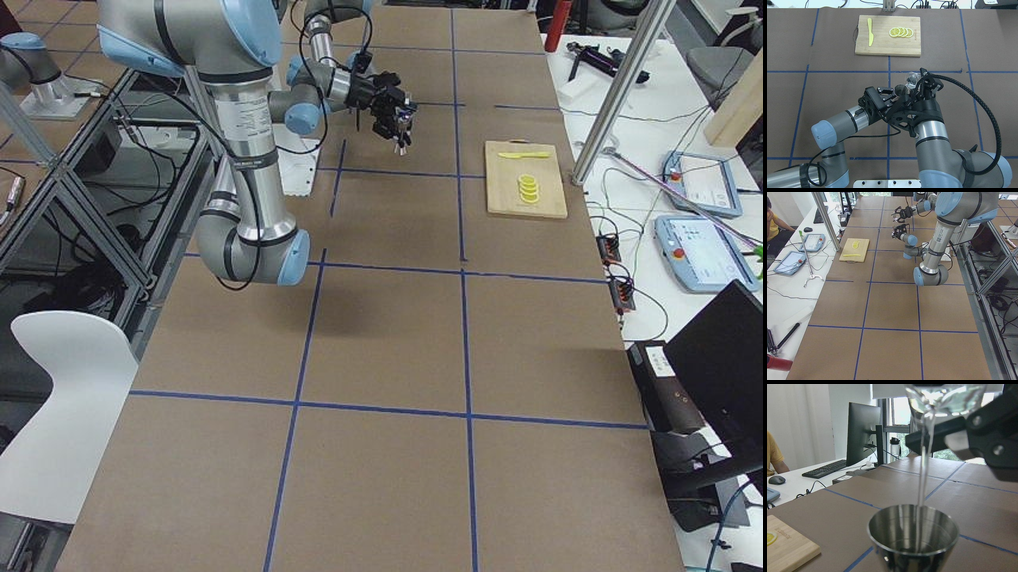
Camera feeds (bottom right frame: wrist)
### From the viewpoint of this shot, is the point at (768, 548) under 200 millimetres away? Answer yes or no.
No

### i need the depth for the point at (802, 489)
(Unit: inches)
Roughly 39.7 inches

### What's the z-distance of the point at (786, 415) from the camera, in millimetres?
Roughly 2422 millimetres

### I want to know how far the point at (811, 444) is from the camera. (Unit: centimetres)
Roughly 248.1 centimetres

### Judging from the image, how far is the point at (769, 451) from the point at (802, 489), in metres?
Roughly 0.831 metres

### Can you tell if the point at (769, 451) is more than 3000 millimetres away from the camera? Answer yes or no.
No

